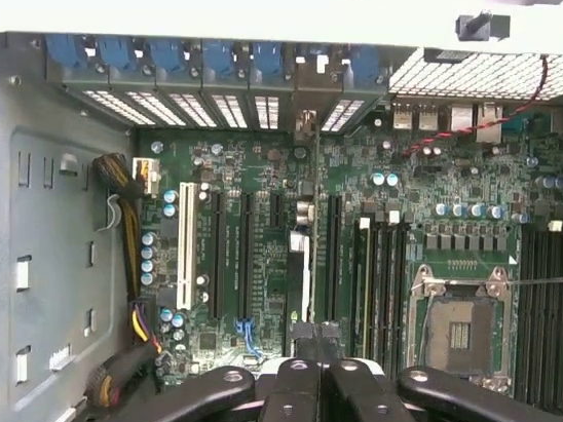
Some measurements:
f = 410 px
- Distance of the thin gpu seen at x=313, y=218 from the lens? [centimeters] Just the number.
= 21.7
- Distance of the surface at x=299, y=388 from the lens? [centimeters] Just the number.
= 9.6
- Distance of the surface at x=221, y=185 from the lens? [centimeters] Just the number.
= 28.6
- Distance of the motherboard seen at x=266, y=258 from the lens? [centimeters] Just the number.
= 28.6
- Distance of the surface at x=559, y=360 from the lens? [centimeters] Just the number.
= 28.7
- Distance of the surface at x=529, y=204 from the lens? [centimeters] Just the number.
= 28.9
